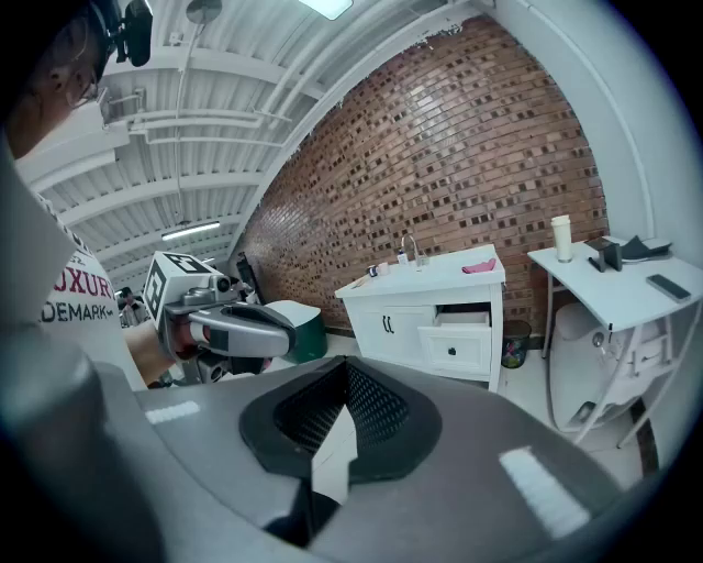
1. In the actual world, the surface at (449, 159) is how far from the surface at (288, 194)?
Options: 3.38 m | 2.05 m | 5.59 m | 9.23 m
2.05 m
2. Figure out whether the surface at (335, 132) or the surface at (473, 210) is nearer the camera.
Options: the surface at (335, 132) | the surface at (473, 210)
the surface at (473, 210)
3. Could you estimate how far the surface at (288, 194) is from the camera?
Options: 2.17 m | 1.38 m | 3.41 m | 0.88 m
2.17 m
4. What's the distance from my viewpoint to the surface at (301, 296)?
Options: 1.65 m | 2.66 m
2.66 m
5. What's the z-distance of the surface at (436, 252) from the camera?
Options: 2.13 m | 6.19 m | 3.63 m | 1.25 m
1.25 m
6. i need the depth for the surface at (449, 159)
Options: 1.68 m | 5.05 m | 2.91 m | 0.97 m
0.97 m
